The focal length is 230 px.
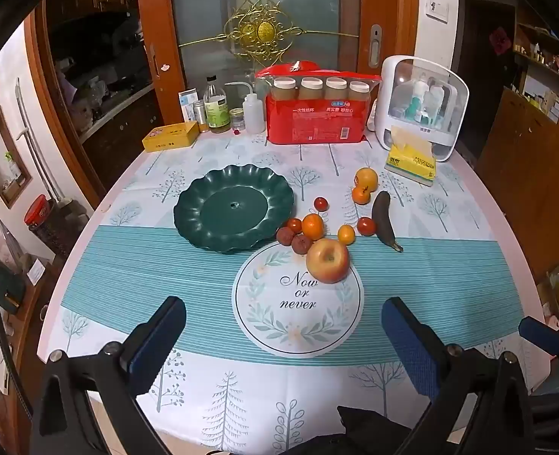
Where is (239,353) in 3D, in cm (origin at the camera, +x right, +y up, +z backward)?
(-5.6, -17.4, -28.8)

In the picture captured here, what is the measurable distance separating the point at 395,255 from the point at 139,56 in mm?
2579

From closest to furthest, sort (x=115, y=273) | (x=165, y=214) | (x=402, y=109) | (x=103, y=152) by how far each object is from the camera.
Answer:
(x=115, y=273) < (x=165, y=214) < (x=402, y=109) < (x=103, y=152)

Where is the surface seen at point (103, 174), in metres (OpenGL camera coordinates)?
(-1.138, 0.349, -1.167)

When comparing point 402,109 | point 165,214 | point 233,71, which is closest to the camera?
point 165,214

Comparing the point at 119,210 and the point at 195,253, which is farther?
the point at 119,210

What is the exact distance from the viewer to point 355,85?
509 mm

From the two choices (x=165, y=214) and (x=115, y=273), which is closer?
(x=115, y=273)

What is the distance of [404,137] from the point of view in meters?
0.515

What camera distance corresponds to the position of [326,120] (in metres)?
0.577

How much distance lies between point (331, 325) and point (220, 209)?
1.011ft

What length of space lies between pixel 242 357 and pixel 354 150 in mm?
583

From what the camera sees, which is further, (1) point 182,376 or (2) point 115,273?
(2) point 115,273

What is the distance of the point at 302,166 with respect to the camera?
0.568 metres

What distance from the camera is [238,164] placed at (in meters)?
0.583

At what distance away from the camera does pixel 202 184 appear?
0.506 metres

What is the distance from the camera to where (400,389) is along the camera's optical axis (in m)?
0.234

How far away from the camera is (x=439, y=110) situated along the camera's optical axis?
503 millimetres

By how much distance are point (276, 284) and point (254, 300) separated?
4.4 centimetres

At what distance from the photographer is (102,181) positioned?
1157 millimetres

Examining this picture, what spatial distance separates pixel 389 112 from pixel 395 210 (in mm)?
295

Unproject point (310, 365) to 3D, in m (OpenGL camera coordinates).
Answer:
(0.042, -0.186, -0.274)

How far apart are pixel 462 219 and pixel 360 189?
0.282 m
